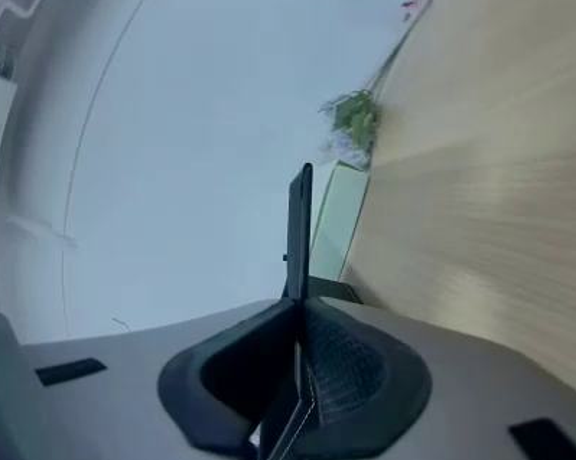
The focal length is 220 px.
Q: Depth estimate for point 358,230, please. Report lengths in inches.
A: Approx. 13.6 inches
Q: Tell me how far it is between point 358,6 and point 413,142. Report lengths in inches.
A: Approx. 53.0 inches
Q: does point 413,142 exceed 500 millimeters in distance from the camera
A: No
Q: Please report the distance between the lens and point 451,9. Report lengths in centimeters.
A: Approx. 13.5 centimeters
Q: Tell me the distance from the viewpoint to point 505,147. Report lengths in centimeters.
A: Approx. 9.9 centimeters
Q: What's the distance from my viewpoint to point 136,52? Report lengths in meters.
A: Approx. 0.867 meters
